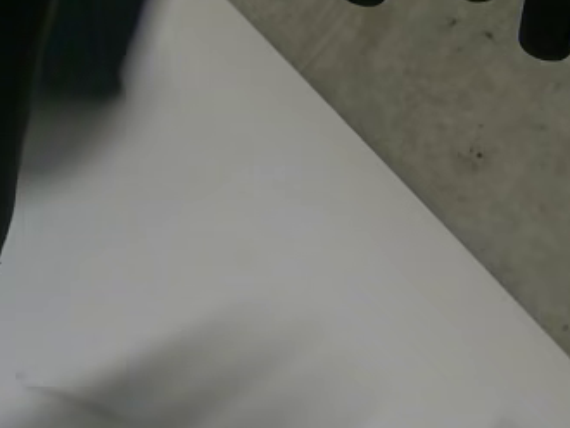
nearer of pixel <16, 337> and pixel <323, 223> = pixel <16, 337>
pixel <382, 402> depth from viewpoint = 39.4 centimetres
pixel <503, 140> camera depth = 66.8 centimetres
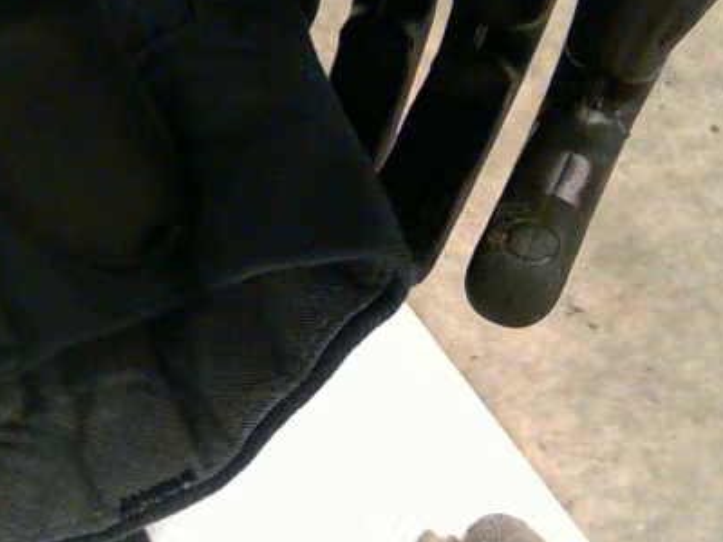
nearer of pixel <398, 476> and pixel <702, 186> = pixel <398, 476>
pixel <425, 510> depth from viewpoint = 39.5 centimetres
pixel <631, 517> camera depth = 59.9 centimetres
